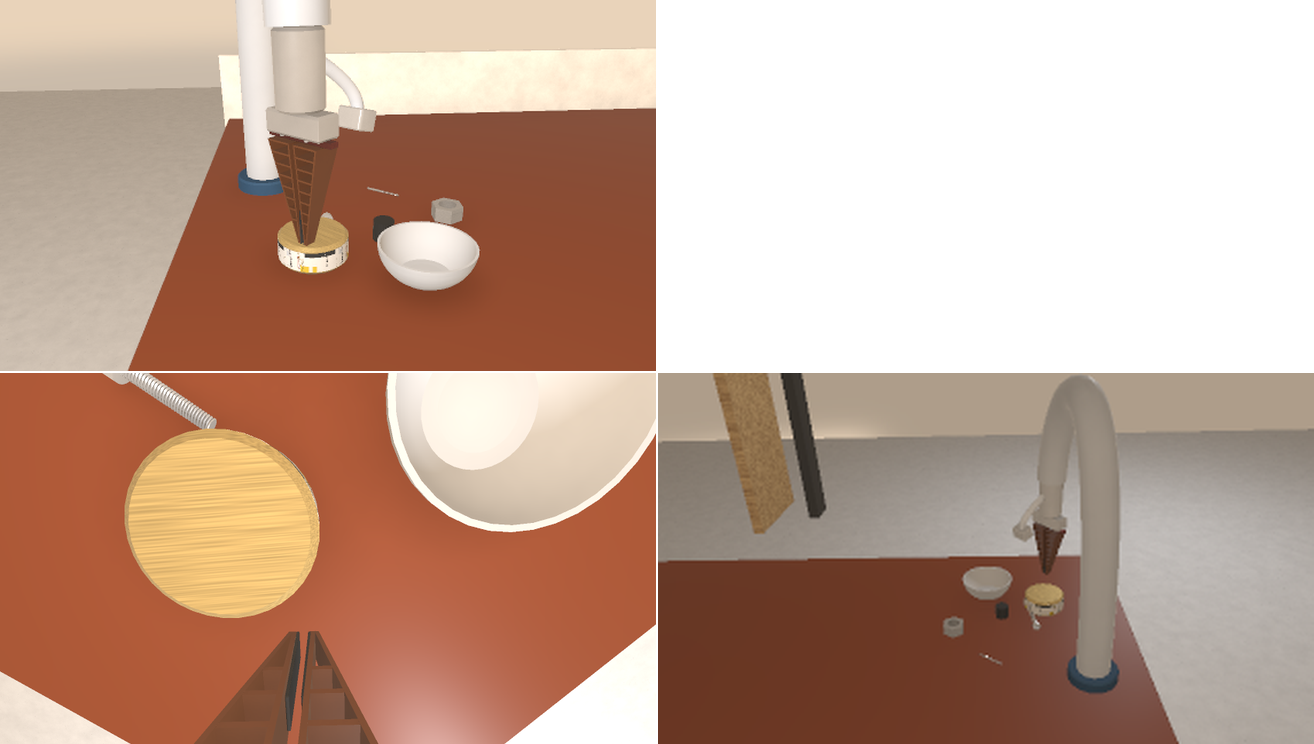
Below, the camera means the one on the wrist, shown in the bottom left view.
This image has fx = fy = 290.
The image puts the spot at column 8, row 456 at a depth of 14.6 cm.
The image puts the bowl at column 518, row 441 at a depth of 15.1 cm.
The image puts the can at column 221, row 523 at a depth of 12.5 cm.
